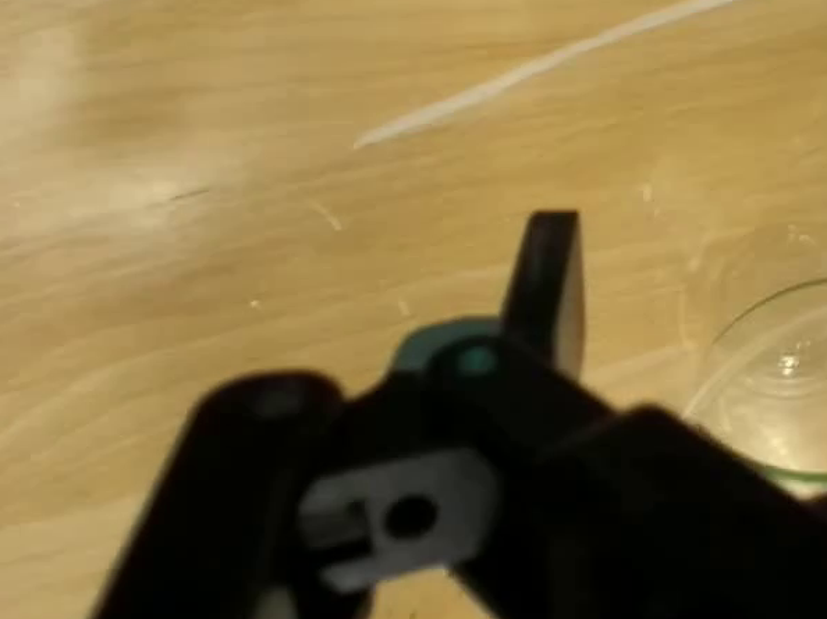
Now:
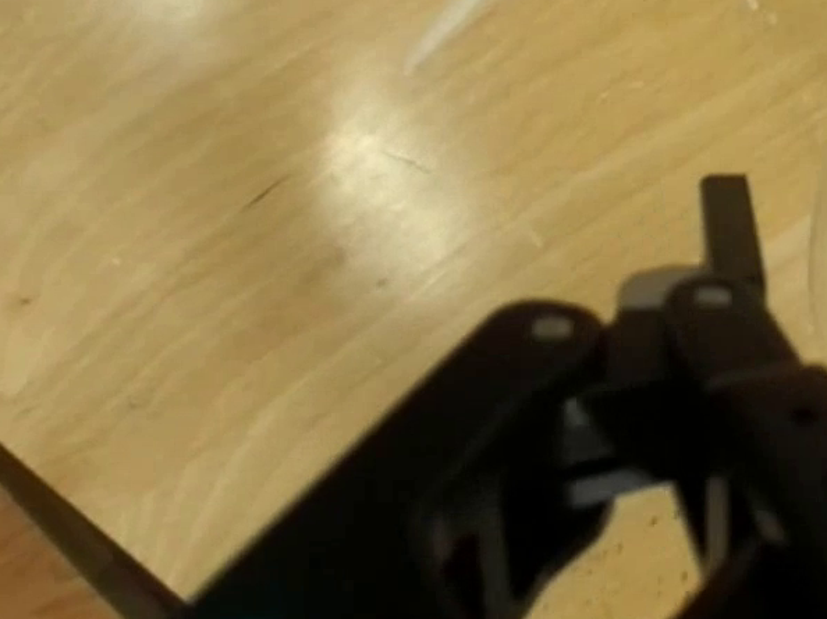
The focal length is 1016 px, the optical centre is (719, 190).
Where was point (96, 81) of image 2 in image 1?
[76, 55]
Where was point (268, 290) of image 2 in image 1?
[149, 273]
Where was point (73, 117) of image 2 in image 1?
[38, 75]
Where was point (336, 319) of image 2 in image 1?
[199, 316]
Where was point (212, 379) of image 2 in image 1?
[57, 330]
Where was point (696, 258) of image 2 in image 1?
hidden
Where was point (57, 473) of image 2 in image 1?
out of view
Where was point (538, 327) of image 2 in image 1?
on the gripper
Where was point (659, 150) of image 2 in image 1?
hidden
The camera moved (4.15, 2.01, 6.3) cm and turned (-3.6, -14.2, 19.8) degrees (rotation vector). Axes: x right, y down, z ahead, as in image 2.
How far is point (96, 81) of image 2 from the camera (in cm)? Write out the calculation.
Match in image 1: (76, 55)
Lens distortion: small
Without the rotation = (76, 55) rotated by (3.6, 14.2, -19.8) degrees = (364, 171)
Parallax in x = 364 − 96 = 268 px
Pixels from centre = 364 − 719 = -355 px
Depth = (focal length × move right − pixels from centre × move ahead) ÷ parallax = (1016 × 4.15 − (-355) × 6.3) ÷ 268 = (4216.4 − (-2236.5)) ÷ 268 = 6452.9 ÷ 268 = 24.1 cm
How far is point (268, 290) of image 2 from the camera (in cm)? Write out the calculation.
Match in image 1: (149, 273)
Lens distortion: small
Without the rotation = (149, 273) rotated by (3.6, 14.2, -19.8) degrees = (487, 334)
Parallax in x = 487 − 268 = 219 px
Pixels from centre = 487 − 719 = -232 px
Depth = (focal length × move right − pixels from centre × move ahead) ÷ parallax = (1016 × 4.15 − (-232) × 6.3) ÷ 219 = (4216.4 − (-1461.6)) ÷ 219 = 5678 ÷ 219 = 25.9 cm
